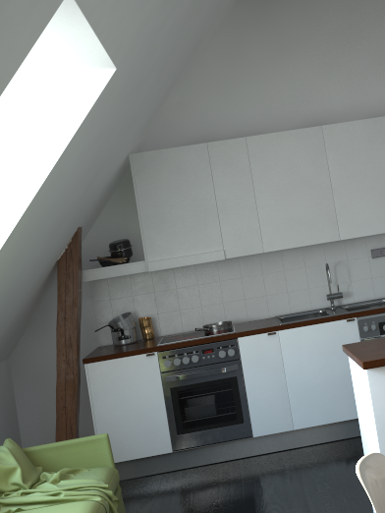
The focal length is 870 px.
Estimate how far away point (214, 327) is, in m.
6.71
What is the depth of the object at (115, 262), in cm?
680.7
